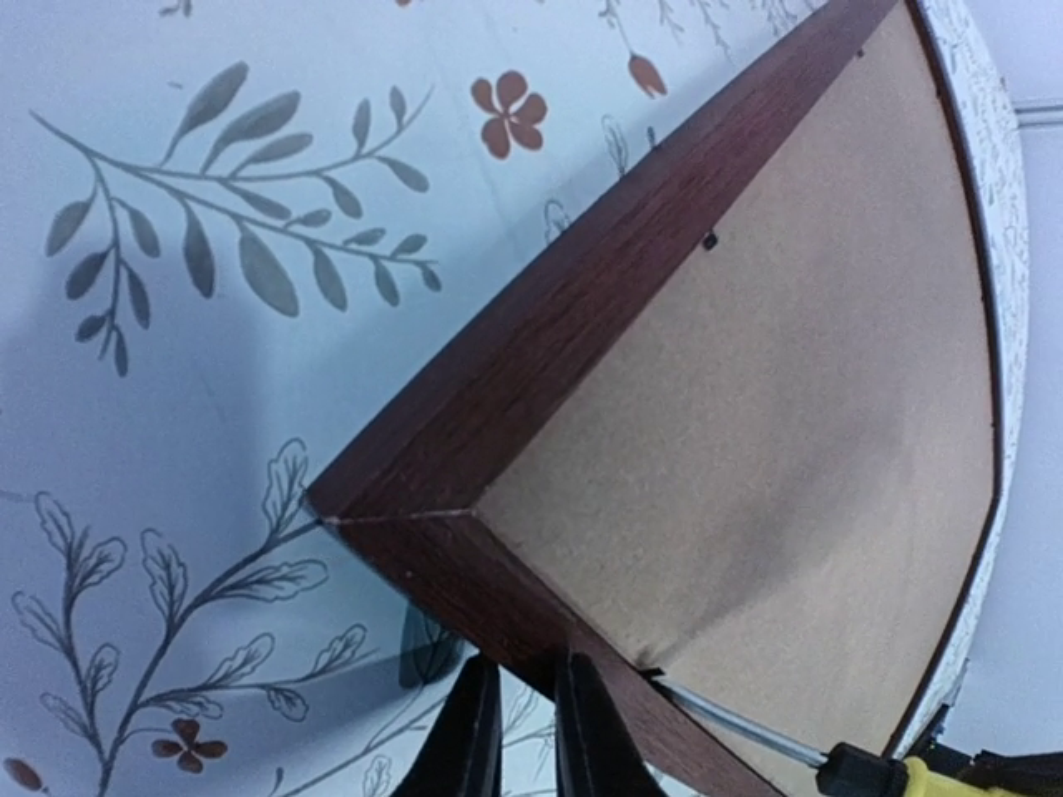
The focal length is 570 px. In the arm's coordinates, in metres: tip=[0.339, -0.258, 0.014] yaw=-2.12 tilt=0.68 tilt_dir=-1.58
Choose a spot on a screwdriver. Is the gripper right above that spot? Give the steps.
Screwdriver: pixel (851, 771)
Spot straight below the gripper: (497, 651)
Error right in the picture ≈ 0.053 m
Error up in the picture ≈ -0.031 m
Picture right, in the arm's axes = (cos(yaw), sin(yaw)) = (cos(-2.12), sin(-2.12)) = (-0.522, -0.853)
Picture up, in the arm's axes = (-sin(yaw), cos(yaw)) = (0.853, -0.522)
Move = error right * picture right + error up * picture up = 0.053 * (-0.522, -0.853) + (-0.031) * (0.853, -0.522) = (-0.054, -0.029) m
New position = tip + move = (0.339, -0.258) + (-0.054, -0.029) = (0.285, -0.287) m
Distance to move = sqrt((-0.054)^2 + (-0.029)^2) = 0.061 m
Lined up (within 0.02 m)? 0.061 >= 0.02, so no
